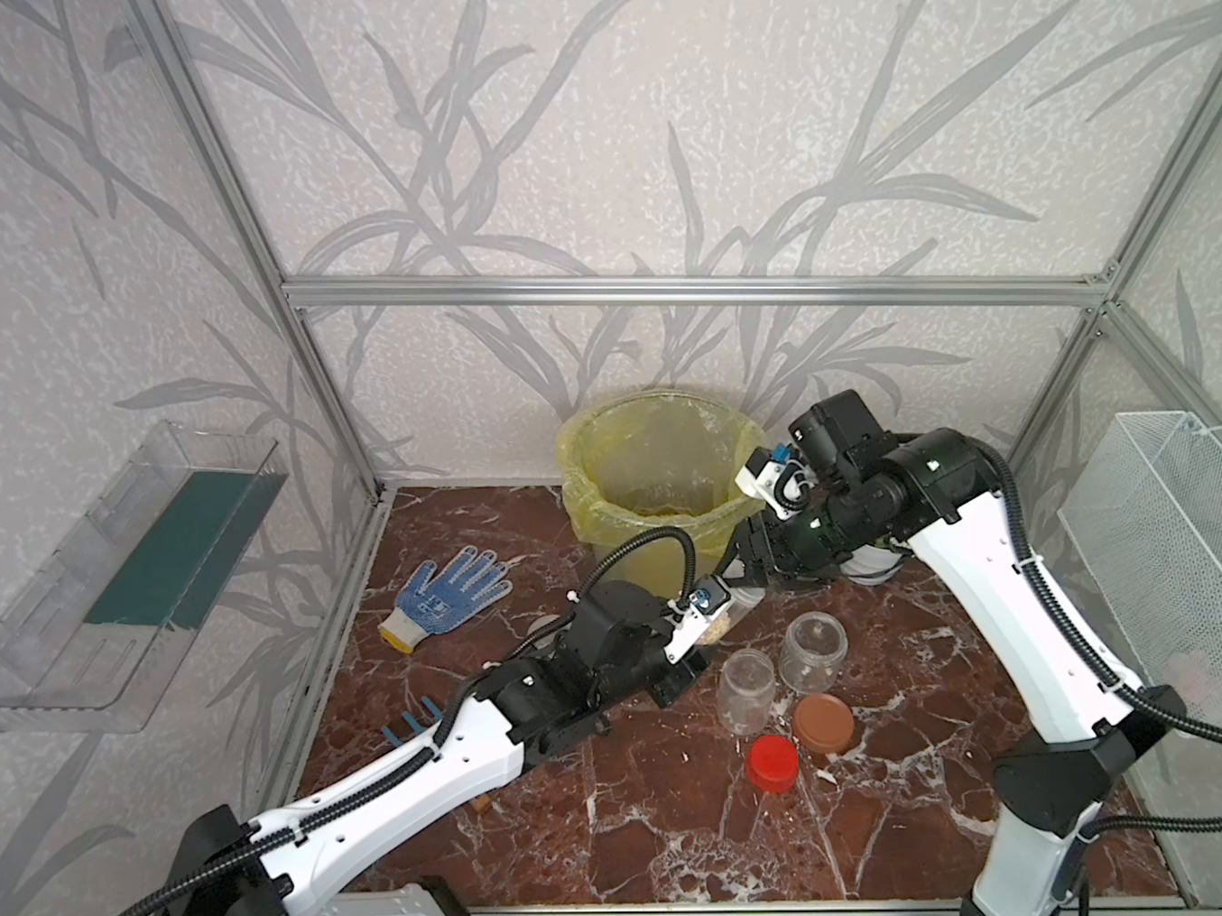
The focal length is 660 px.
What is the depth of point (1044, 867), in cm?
55.9
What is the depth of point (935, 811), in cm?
86.2
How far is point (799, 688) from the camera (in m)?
0.964
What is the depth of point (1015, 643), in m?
0.476
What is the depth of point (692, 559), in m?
0.610
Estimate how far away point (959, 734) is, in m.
0.932
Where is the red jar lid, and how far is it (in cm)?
(773, 763), 88.6 cm
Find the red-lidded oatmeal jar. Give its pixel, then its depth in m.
(745, 689), 0.842 m
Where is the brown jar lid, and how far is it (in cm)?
(822, 725), 92.1 cm
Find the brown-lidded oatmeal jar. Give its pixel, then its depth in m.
(810, 656), 0.891 m
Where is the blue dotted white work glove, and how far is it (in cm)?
(430, 606), 105.9 cm
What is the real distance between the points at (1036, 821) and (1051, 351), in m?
0.835
